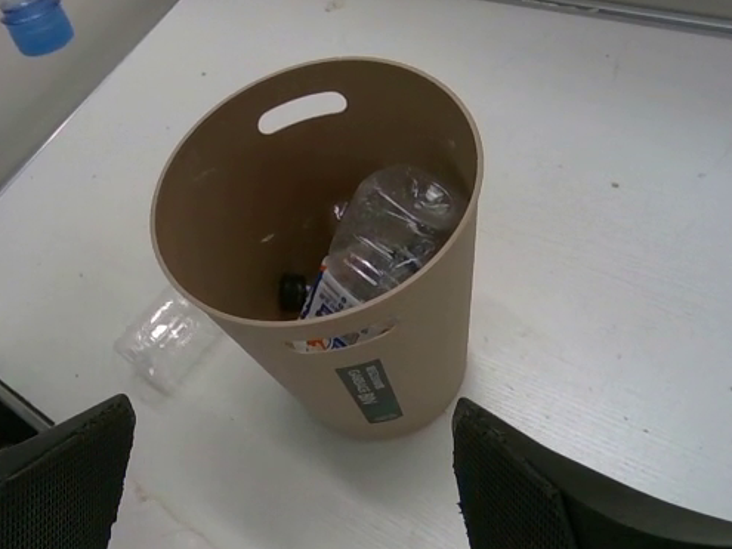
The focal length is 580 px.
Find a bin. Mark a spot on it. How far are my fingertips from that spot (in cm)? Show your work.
Where the fingertips would meet: pixel (290, 410), depth: about 14.9 cm
Bin: pixel (284, 369), depth: about 35.8 cm
Ahead = object depth - fingertip depth = 35.8 - 14.9 = 20.9 cm
Right of the fingertips: about -1.3 cm
Down from the fingertips: about -0.2 cm
Total distance = sqrt(ahead^2 + right^2 + down^2) = sqrt(20.9^2 + (-1.3)^2 + (-0.2)^2) = 20.9 cm
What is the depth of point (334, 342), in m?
0.314
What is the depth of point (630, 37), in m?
0.627
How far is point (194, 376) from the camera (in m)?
0.579
